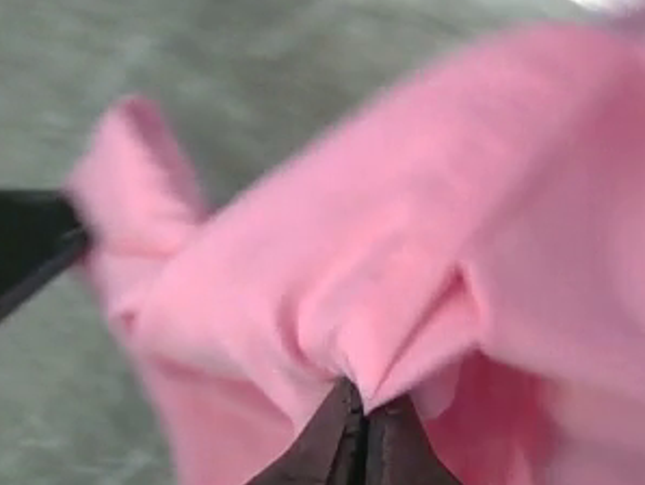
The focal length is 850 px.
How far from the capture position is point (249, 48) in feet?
1.22

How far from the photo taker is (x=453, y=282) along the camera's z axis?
0.462 feet

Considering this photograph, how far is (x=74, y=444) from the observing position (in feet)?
1.53

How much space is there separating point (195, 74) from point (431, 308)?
27.6 centimetres

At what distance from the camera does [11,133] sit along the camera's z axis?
46.9cm

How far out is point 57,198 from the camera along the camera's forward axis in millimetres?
288

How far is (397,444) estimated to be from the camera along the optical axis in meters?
0.11

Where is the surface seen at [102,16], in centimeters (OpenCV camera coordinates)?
(-10.3, -10.7, 42.1)

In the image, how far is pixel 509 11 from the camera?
304 mm

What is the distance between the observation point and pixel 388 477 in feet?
0.31

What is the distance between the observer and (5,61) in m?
0.47

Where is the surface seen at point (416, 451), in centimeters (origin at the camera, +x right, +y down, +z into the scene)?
(1.2, 2.6, 10.4)

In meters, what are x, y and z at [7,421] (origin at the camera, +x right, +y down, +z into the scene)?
(-0.179, 0.103, 0.499)
